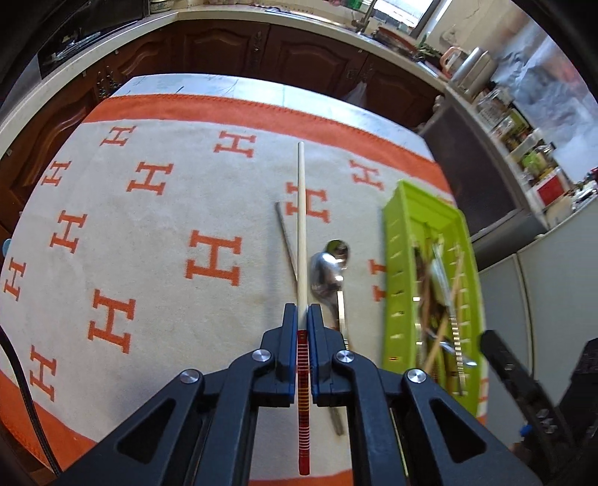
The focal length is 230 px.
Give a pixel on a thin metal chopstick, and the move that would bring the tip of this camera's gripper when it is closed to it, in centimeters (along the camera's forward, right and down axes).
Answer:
(285, 239), offset (8.4, -1.1, -4.8)

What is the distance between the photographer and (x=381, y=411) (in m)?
0.051

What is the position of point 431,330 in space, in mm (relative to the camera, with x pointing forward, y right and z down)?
(200, 139, 79)

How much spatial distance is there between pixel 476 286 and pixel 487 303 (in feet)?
1.437

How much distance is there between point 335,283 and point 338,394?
13.4 cm

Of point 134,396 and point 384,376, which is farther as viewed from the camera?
point 134,396

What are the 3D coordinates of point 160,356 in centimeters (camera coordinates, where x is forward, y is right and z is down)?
(14.1, -10.6, 8.0)

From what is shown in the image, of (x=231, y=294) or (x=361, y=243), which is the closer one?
(x=231, y=294)

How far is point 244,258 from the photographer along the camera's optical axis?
0.641 ft

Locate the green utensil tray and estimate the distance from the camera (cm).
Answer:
(395, 283), 21.0 cm

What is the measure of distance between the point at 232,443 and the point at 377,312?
19.5cm

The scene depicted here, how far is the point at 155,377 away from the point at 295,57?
94.5cm

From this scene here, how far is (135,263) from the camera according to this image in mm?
163

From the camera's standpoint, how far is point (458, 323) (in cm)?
21.2

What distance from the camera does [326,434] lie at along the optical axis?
149 mm

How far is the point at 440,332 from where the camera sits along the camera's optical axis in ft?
0.620

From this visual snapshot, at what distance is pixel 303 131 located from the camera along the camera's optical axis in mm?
295

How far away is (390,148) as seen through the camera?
34.7cm

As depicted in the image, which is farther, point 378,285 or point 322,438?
point 378,285
